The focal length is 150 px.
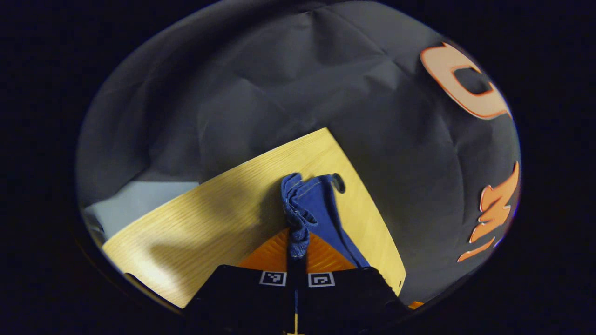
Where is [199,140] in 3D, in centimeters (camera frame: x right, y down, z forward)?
(-40.1, -14.1, 50.7)

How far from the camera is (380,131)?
36.4 cm

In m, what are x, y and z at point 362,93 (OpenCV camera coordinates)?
(0.178, -0.239, 0.330)

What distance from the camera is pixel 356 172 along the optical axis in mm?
461

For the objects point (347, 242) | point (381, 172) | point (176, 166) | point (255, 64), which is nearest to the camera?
point (347, 242)

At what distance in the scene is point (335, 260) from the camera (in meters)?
0.084

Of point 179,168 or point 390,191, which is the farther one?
point 179,168

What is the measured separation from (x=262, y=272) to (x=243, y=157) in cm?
57.6

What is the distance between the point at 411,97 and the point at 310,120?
0.319 meters

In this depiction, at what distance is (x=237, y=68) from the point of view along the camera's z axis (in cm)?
31.4

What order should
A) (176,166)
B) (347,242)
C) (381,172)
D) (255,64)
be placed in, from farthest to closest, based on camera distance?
(176,166)
(381,172)
(255,64)
(347,242)

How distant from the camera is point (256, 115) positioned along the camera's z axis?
0.445 meters

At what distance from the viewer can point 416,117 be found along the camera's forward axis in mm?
283

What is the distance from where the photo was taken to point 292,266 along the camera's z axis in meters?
0.078

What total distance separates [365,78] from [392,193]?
16.07 inches

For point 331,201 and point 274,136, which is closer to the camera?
point 331,201

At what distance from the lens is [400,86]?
0.264 m

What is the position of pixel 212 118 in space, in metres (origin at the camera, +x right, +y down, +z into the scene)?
(-0.303, -0.211, 0.440)

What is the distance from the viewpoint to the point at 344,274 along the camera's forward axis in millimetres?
61

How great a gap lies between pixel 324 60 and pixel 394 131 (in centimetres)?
29.6

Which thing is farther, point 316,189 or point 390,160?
point 390,160

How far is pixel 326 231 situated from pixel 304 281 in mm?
186

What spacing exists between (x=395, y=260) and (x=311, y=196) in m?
0.588
